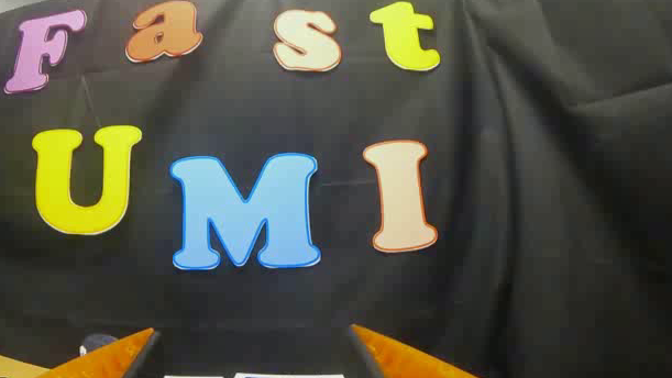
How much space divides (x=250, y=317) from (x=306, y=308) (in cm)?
13.6

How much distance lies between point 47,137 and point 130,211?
14.75 inches

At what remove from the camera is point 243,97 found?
2.869 ft

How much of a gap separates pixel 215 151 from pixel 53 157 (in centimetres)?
47.1

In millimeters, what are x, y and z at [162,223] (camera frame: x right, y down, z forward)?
(-412, 97, 788)

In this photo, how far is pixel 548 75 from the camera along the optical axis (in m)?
0.759

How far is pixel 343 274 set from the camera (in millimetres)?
850

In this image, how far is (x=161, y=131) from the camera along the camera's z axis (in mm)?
824

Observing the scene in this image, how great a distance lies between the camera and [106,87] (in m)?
0.820

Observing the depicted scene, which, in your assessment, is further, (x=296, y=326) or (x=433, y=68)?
(x=433, y=68)

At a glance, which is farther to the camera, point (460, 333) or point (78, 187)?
point (460, 333)

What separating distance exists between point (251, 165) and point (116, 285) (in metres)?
0.488

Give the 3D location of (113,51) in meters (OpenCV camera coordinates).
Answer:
(-0.628, -0.481, 0.844)

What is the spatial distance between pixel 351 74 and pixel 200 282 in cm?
72.8

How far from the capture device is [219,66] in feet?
2.892

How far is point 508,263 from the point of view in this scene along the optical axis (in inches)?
33.33

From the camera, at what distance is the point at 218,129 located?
84.9cm

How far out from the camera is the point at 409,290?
87.5 cm

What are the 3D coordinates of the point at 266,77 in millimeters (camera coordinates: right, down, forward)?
(-171, -338, 895)

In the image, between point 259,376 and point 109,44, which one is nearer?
point 259,376

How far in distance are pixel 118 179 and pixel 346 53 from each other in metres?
0.730
